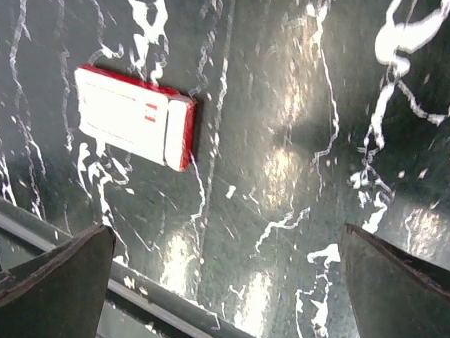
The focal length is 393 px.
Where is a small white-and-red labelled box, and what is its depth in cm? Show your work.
Pixel: (136, 120)
Opposite edges: (122, 149), (147, 81)
Apparent span = sqrt((147 - 122)^2 + (149 - 81)^2) = 72 px
Actual span ≈ 4.3 cm
Depth = focal length * actual span / apparent span = 393 * 4.3 / 72 = 23.5 cm
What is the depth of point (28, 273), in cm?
9.5
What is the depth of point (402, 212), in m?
0.170
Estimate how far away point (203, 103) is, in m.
0.205
